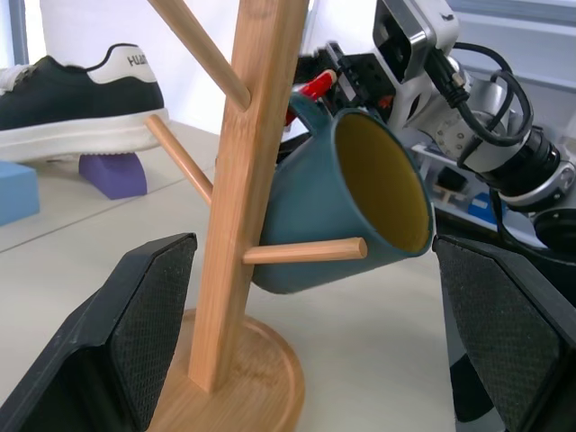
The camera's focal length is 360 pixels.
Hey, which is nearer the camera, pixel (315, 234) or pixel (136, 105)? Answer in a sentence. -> Pixel (315, 234) is closer to the camera.
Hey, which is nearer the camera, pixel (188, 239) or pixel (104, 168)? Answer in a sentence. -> Pixel (188, 239) is closer to the camera.
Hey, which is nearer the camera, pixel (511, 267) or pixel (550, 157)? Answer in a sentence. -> Pixel (511, 267) is closer to the camera.
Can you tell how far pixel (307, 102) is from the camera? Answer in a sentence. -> It's about 172 mm away.
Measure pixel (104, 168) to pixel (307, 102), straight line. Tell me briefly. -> roughly 332 mm
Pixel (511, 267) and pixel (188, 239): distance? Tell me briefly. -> approx 78 mm
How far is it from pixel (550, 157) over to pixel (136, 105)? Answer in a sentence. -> That's roughly 419 mm.
